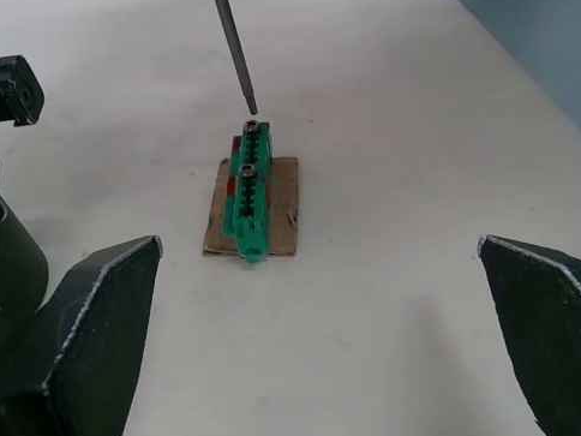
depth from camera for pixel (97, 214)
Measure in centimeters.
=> Roughly 15.1 centimeters
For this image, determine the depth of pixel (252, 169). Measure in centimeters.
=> Roughly 13.9 centimeters
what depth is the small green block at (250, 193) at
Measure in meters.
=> Roughly 0.141 meters
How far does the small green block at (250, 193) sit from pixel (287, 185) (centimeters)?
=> Roughly 1.8 centimeters
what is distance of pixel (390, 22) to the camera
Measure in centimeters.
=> Roughly 22.8 centimeters
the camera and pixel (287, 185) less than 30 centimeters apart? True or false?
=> True
